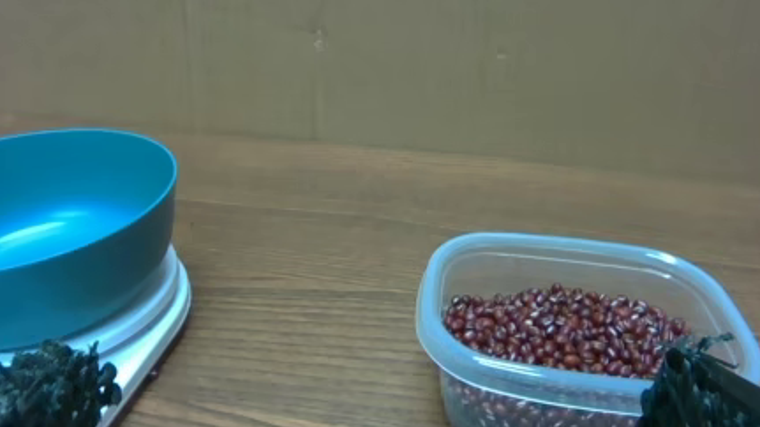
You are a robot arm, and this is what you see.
my fingertips and the teal-blue bowl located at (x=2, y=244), less than 0.6 m apart?
=> Yes
